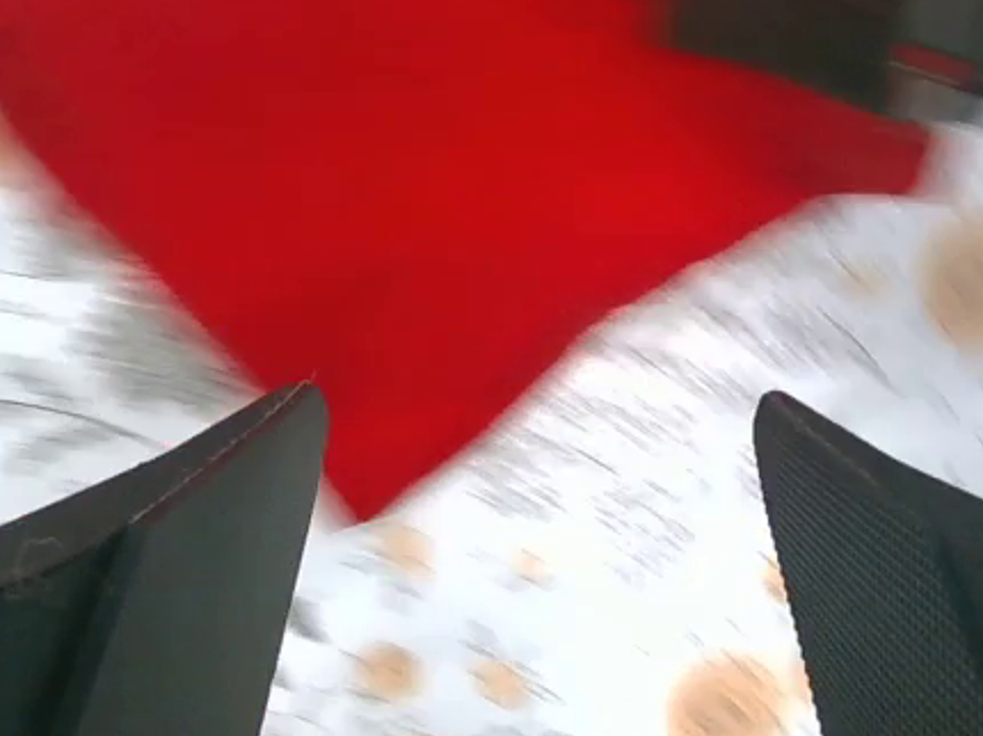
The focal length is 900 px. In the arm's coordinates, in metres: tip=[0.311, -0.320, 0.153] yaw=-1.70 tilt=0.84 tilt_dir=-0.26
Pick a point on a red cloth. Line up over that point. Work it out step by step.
Red cloth: at (316, 8)
Spot straight below the gripper: (476, 339)
Offset right in the image: about -0.048 m
Offset up in the image: about 0.100 m
Image right, in the arm's axes = (cos(yaw), sin(yaw)) = (cos(-1.70), sin(-1.70)) = (-0.129, -0.992)
Image up, in the arm's axes = (-sin(yaw), cos(yaw)) = (0.992, -0.129)
Move = offset right * image right + offset up * image up = -0.048 * (-0.129, -0.992) + 0.100 * (0.992, -0.129) = (0.105, 0.035) m
New position = tip + move = (0.311, -0.320) + (0.105, 0.035) = (0.416, -0.285) m
Length of the move = sqrt(0.105^2 + 0.035^2) = 0.111 m
Lined up before the move (within 0.02 m)? 0.111 >= 0.02, so no
